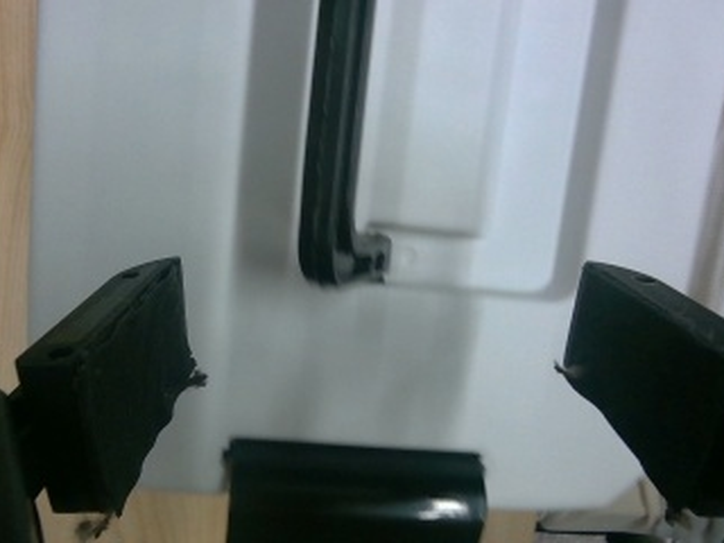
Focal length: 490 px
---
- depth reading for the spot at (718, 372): 6.9 centimetres
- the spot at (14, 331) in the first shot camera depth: 25.1 centimetres
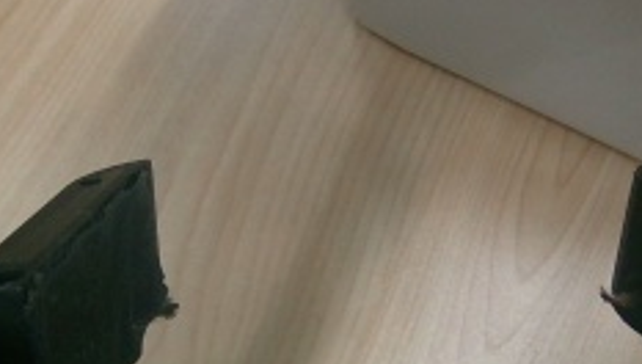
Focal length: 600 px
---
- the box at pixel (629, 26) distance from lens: 16.1 centimetres
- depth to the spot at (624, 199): 22.5 centimetres
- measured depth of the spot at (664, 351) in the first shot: 7.8 centimetres
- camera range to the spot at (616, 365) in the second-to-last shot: 8.9 centimetres
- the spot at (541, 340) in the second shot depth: 21.3 centimetres
